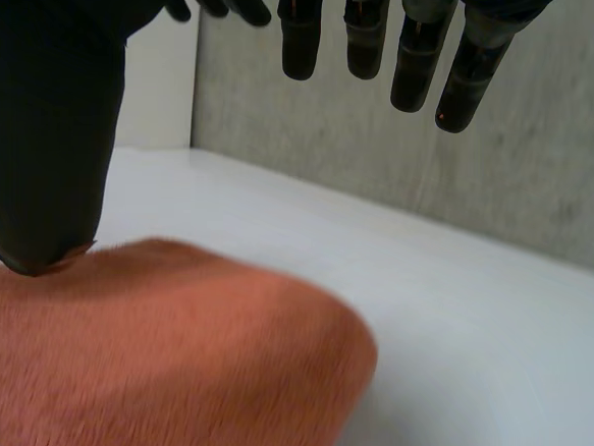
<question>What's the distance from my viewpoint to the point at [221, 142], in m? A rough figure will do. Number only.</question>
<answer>0.93</answer>
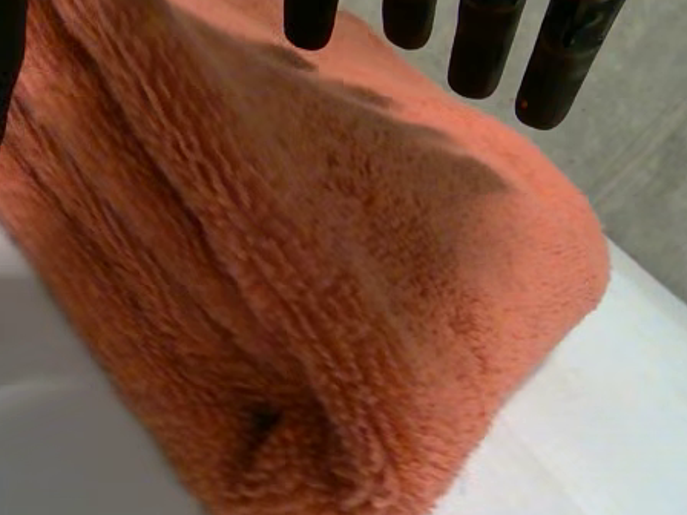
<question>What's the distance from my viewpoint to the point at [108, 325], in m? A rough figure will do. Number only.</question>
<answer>0.11</answer>
